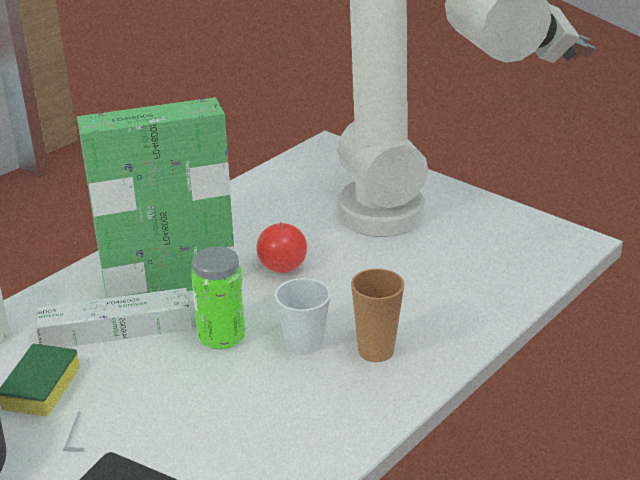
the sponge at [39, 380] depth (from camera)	1.18 m
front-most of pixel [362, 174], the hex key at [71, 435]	the hex key at [71, 435]
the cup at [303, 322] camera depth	1.23 m
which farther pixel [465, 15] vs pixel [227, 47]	pixel [227, 47]
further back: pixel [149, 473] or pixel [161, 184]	pixel [161, 184]
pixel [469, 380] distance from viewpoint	1.22 m
